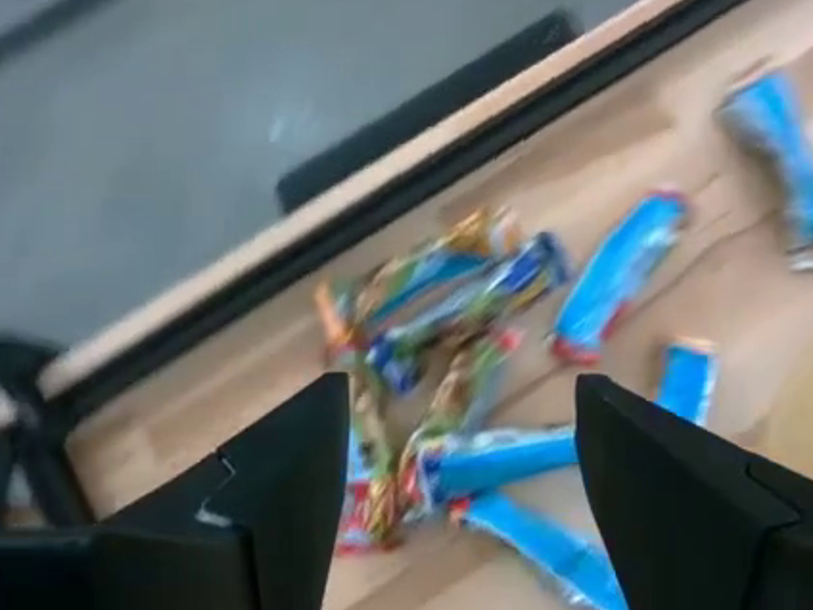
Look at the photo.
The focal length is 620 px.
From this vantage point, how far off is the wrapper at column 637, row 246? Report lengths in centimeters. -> Looks like 37.5 centimeters.
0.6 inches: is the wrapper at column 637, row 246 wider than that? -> yes
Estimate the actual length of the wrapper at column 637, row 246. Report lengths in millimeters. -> Around 125 millimeters, longest side.
